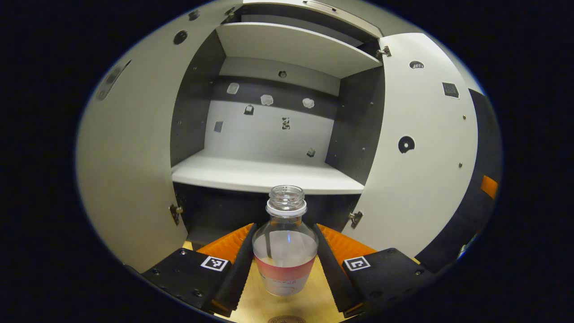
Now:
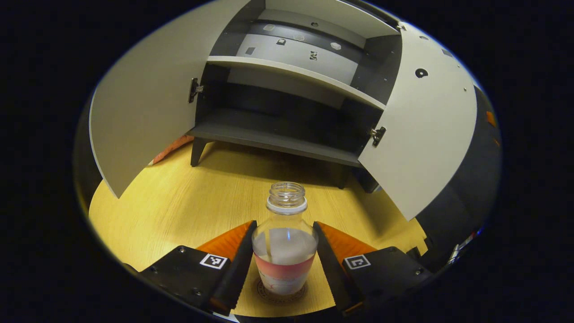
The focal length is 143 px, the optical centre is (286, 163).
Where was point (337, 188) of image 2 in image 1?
hidden
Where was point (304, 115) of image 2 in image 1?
hidden
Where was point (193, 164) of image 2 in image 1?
hidden
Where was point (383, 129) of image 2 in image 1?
[360, 214]
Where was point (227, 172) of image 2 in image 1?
hidden
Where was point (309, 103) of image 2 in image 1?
hidden
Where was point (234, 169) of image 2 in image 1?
hidden
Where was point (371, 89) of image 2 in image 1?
[350, 159]
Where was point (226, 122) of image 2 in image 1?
[213, 225]
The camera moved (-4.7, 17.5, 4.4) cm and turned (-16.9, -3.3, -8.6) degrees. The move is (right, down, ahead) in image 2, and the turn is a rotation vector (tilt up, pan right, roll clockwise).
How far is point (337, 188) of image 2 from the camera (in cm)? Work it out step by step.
In image 1: hidden, so can't triangulate
Depth by eye ≈ 40.2 cm
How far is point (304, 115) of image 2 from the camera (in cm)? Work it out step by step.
In image 1: hidden, so can't triangulate
Depth by eye ≈ 53.4 cm
